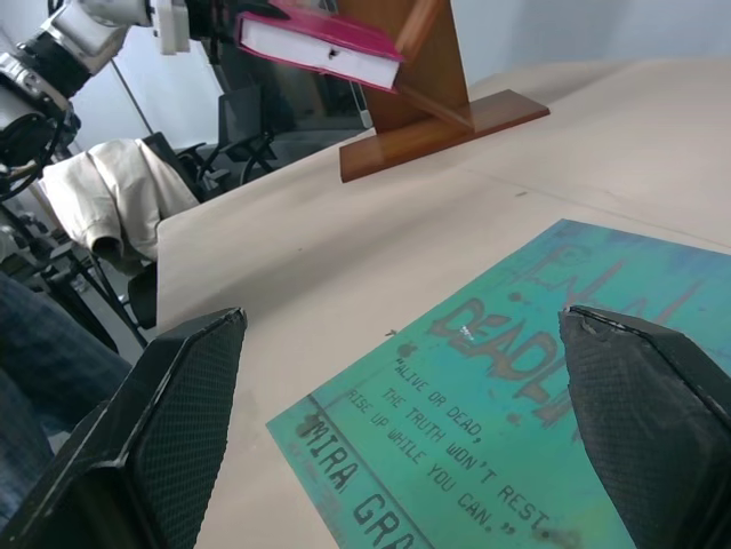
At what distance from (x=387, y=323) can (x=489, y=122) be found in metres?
0.413

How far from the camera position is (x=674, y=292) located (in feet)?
0.751

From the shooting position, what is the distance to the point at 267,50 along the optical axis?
0.439m

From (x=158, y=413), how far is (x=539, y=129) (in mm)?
589

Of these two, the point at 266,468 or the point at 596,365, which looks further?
the point at 266,468

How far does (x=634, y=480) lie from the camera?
72 millimetres

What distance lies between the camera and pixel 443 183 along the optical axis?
510mm

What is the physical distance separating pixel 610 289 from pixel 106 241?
156.7 centimetres

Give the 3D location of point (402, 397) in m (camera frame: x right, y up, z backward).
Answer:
(0.023, -0.062, -0.231)

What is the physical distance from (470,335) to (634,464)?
0.182 m

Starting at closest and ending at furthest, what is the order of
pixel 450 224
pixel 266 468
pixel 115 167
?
pixel 266 468 < pixel 450 224 < pixel 115 167

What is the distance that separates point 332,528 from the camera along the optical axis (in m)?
0.184

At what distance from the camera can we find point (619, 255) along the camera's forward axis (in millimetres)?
268

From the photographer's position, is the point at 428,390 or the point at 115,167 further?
the point at 115,167

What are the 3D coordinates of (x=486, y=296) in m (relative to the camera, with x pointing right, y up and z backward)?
(0.079, -0.013, -0.278)

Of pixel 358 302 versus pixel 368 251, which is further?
pixel 368 251

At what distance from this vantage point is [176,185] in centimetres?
160.6

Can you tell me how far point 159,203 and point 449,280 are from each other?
4.903 feet

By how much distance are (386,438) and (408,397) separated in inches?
1.01

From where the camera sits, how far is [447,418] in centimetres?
21.1

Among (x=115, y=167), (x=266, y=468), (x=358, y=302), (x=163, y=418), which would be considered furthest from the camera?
(x=115, y=167)

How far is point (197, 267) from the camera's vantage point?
21.64 inches

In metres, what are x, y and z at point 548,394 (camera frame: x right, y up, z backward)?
(0.086, -0.053, -0.203)
